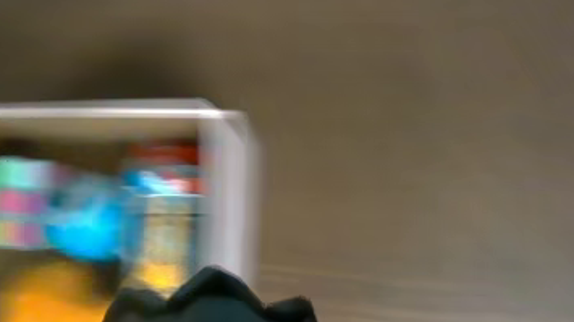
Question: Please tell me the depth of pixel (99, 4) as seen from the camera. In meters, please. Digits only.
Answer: 0.39

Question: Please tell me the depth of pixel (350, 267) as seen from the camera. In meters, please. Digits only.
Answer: 0.35

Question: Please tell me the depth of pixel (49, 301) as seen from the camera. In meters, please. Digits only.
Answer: 0.29

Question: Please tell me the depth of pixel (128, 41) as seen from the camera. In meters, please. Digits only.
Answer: 0.38

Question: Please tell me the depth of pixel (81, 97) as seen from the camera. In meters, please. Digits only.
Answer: 0.38

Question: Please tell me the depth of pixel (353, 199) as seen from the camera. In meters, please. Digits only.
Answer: 0.36

